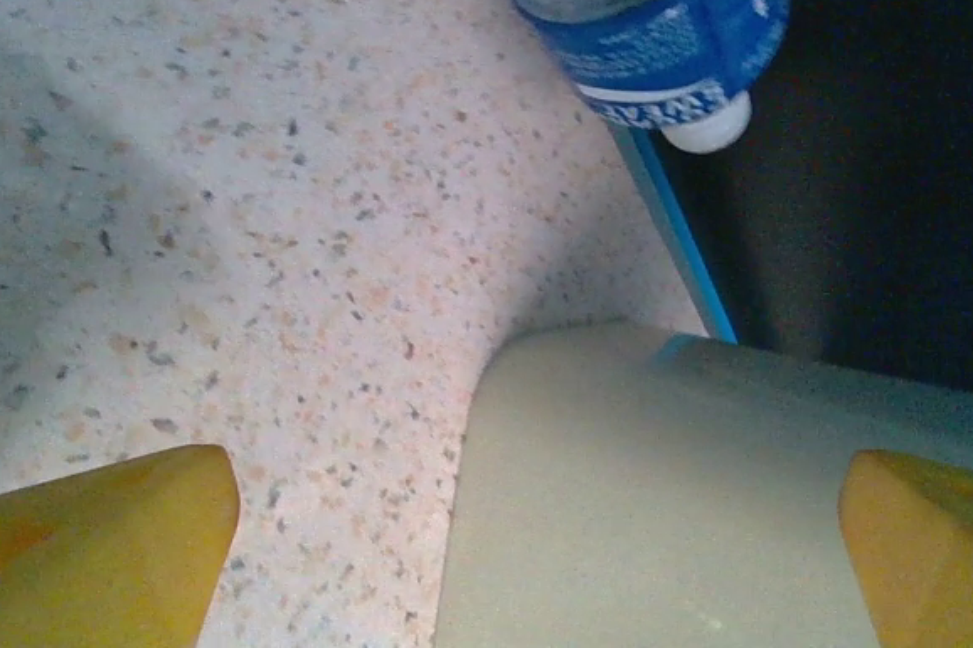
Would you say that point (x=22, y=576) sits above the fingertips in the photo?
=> no
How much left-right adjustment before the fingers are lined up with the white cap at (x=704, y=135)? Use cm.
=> 5.2cm right
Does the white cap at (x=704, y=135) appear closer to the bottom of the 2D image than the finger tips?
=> no
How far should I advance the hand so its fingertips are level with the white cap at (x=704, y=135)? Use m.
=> around 0.132m
